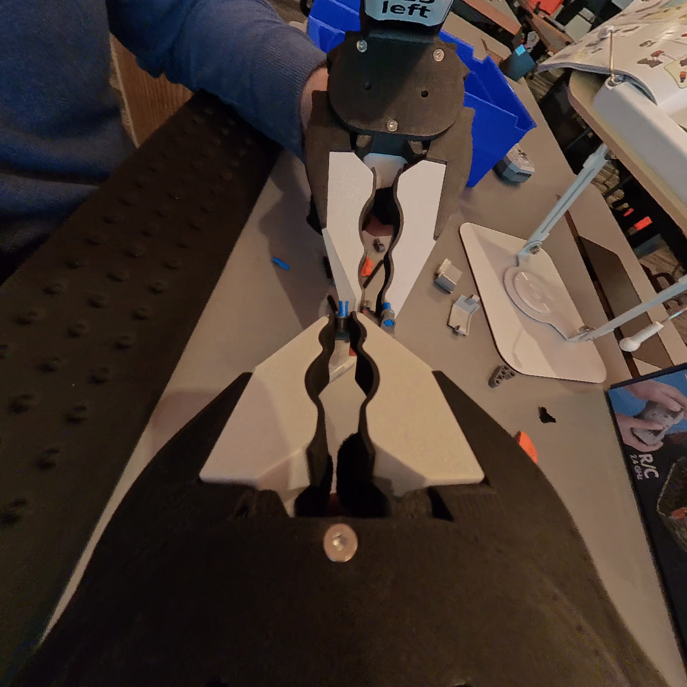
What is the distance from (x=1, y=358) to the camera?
146 mm

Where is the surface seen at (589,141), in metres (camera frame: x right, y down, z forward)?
(1.776, -1.456, 2.081)

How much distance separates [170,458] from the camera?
0.219 feet

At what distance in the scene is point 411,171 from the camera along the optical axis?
15.8 centimetres

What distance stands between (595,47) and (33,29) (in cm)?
44.6

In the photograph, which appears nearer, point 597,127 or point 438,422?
point 438,422

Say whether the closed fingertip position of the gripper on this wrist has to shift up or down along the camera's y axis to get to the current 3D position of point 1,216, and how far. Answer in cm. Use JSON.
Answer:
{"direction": "up", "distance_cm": 6.1}

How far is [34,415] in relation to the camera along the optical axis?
0.141 metres

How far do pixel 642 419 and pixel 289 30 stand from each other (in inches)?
19.16

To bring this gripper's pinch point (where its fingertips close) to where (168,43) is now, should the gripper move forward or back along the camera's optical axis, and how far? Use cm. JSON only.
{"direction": "forward", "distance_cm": 11.1}

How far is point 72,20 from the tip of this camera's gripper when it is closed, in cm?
24.3

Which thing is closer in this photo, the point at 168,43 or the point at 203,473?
the point at 203,473

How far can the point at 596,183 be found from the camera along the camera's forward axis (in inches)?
102.46

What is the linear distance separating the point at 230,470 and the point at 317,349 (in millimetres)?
51

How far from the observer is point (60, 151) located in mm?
193

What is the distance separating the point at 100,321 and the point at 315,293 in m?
0.152

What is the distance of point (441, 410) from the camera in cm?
8.0

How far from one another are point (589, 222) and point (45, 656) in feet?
2.648

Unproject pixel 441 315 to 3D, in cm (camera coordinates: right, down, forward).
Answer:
(10.3, -2.9, 30.4)

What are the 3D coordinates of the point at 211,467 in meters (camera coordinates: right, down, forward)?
(-0.030, 0.028, 0.065)

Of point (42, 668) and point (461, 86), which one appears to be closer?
point (42, 668)

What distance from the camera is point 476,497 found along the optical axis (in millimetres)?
60

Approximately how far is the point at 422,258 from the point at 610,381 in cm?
35.2

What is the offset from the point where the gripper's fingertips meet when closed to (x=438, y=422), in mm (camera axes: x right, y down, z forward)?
(25, 36, -76)

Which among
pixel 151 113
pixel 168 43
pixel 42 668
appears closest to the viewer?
pixel 42 668

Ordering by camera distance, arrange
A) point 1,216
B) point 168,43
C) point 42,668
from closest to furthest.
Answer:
point 42,668
point 1,216
point 168,43

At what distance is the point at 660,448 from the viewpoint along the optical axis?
0.273 metres
